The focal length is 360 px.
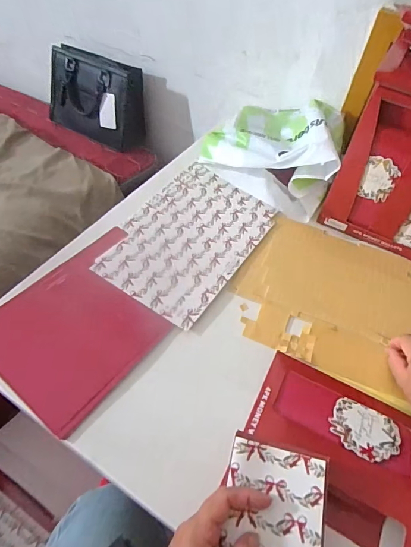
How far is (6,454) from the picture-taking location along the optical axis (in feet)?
2.548

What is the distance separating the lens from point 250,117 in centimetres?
73.3

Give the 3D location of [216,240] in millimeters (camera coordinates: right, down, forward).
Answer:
(18, -53, 584)

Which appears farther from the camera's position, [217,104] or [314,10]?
[217,104]

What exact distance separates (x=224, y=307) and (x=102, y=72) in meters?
0.726

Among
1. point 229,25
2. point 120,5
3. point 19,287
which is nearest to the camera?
point 19,287

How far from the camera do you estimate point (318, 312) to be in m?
0.517

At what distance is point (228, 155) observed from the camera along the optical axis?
62.4 cm

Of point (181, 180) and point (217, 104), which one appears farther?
point (217, 104)

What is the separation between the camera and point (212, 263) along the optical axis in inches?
21.73

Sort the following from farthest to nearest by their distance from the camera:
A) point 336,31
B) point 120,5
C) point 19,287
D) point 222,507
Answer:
point 120,5, point 336,31, point 19,287, point 222,507

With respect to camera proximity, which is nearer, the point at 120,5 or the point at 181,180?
the point at 181,180

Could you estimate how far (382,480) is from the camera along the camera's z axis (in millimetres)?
372

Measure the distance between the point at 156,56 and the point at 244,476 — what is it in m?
0.933

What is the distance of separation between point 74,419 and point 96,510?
0.511ft

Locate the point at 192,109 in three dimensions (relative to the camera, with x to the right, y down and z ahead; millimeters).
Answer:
(-34, -431, 944)

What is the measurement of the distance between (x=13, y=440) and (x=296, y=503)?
27.07 inches

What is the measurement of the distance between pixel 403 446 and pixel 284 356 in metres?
0.152

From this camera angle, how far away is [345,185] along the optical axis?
0.564m

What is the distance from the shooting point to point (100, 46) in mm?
927

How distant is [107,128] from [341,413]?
85.3 cm

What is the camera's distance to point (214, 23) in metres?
0.784

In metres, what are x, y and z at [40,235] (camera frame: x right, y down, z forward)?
(-0.343, -0.079, 0.748)
